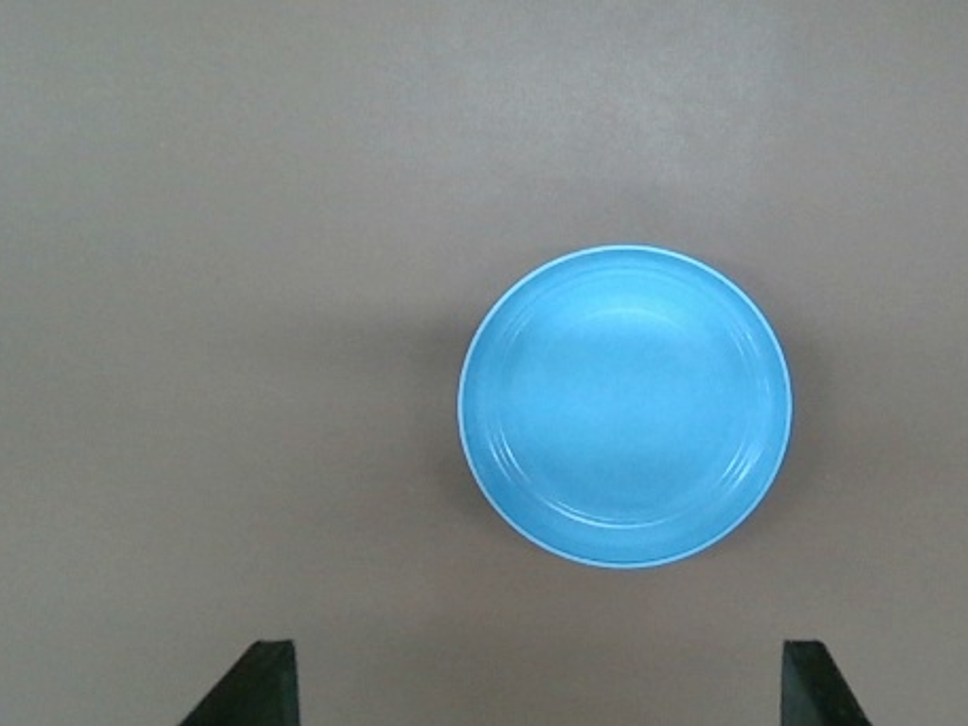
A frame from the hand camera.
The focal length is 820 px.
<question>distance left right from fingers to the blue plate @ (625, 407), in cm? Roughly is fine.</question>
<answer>Best guess: 3 cm right.</answer>
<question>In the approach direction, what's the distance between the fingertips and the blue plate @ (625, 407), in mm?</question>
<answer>Approx. 347 mm.</answer>
